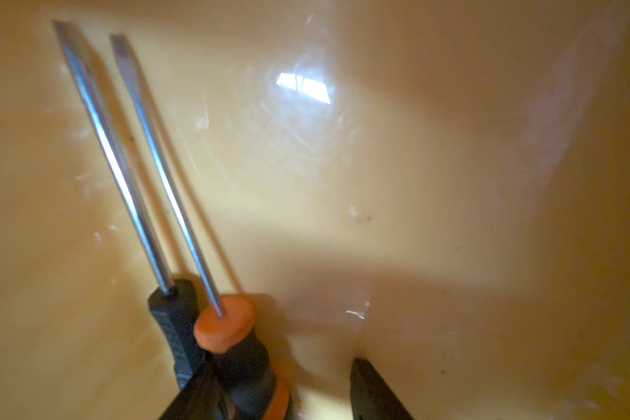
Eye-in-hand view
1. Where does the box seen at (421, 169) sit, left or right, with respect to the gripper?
Right.
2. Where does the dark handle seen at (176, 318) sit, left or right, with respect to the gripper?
Left.
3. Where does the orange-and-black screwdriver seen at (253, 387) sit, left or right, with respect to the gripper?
Left.
